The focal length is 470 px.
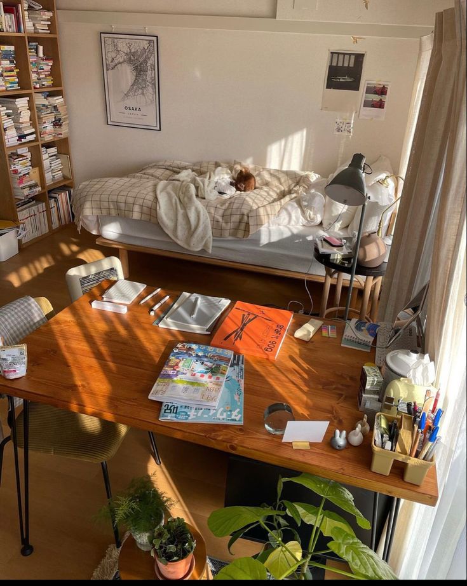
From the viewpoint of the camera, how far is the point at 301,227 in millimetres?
3414

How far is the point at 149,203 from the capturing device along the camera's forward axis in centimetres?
352

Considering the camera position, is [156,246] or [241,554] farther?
[156,246]

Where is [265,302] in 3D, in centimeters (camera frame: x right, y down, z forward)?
(24, 7, 355)

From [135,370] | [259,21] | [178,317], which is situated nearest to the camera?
[135,370]

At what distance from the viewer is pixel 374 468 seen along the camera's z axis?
1222 mm

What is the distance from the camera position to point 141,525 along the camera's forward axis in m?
1.41

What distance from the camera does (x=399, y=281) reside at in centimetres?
204

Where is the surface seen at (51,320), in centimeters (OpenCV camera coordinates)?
(-71, 11, 183)

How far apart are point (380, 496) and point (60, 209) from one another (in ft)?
13.7

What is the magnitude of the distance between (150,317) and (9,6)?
3573 mm

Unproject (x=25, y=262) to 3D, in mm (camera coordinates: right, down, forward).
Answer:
(-1773, -258, 4020)

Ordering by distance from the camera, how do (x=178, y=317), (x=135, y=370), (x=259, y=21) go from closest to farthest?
(x=135, y=370), (x=178, y=317), (x=259, y=21)

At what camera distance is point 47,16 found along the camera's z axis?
440cm

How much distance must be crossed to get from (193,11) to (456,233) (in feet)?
13.0

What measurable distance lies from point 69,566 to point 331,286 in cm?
273

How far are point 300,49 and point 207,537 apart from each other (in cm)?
395

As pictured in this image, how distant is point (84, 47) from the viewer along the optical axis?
4.68 metres

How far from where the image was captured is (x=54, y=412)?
70.2 inches

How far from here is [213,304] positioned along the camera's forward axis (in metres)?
1.97

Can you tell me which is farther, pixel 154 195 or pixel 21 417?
pixel 154 195

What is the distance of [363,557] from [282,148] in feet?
13.0
